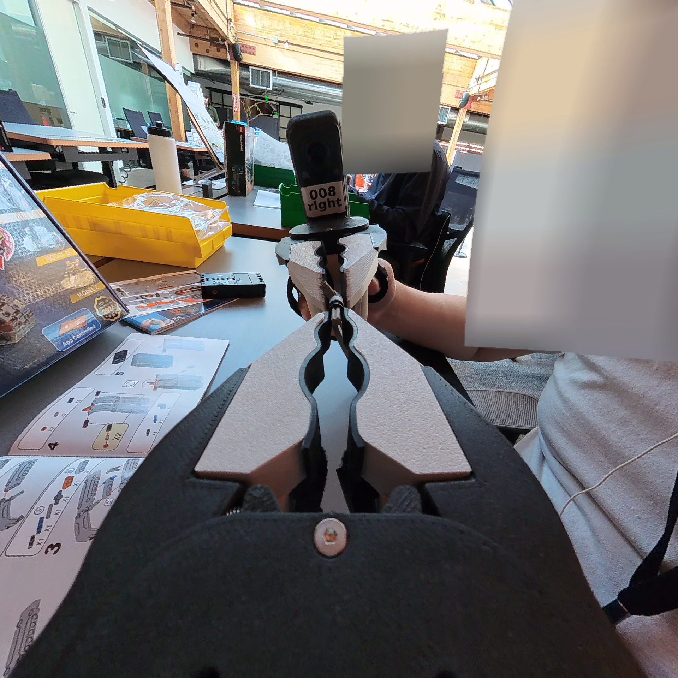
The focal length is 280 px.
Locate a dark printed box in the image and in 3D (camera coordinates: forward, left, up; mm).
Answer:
[44, 293], at (283, 293, 45)

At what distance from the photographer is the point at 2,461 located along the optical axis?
21.0 centimetres

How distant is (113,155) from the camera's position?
7.658 ft

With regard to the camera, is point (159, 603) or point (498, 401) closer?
point (159, 603)

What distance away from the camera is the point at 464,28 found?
180.83 inches

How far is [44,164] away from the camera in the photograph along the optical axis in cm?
190.6

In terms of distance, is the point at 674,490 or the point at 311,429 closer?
the point at 311,429

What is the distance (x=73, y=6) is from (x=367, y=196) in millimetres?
7133

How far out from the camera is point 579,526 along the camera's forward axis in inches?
9.19

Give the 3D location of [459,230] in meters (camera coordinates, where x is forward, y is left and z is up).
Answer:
(1.268, -0.536, 0.486)

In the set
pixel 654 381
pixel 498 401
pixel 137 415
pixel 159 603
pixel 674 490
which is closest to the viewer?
pixel 159 603

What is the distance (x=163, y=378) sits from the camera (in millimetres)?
316

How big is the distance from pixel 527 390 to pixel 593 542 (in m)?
1.59

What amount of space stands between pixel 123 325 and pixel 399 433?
449 mm

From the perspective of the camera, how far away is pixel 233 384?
0.09 meters

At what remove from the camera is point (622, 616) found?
194mm

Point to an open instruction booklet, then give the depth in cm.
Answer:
(121, 396), 28.2 cm

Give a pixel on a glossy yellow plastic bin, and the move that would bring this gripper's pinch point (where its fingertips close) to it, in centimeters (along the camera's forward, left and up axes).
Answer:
(139,235), offset (38.7, 37.7, 18.3)

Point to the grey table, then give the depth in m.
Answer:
[253, 330], 0.428 m

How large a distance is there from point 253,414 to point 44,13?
7.41 meters

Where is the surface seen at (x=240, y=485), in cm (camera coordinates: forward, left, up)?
(6.2, 2.2, -3.2)
